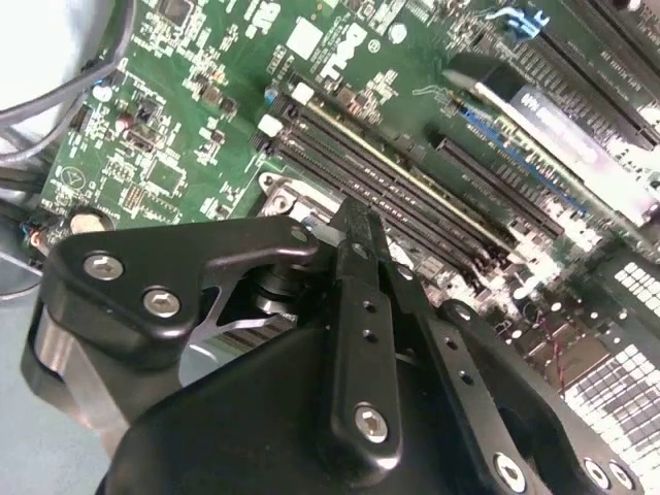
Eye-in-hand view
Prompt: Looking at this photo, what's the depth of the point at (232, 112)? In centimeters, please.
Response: approximately 20.2 cm

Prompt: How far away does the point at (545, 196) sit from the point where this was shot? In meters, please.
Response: approximately 0.225 m

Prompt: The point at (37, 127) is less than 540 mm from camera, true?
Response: yep

